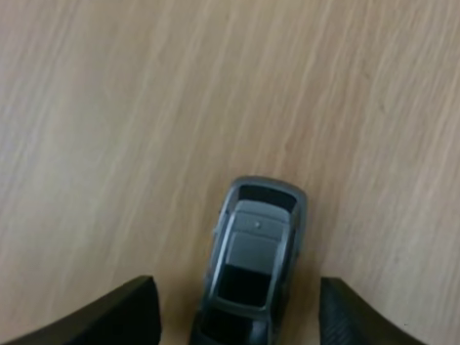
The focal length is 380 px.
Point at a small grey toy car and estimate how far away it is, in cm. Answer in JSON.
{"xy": [248, 287], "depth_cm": 10.9}
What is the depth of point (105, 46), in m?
0.127
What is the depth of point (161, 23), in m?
0.129
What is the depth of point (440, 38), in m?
0.136
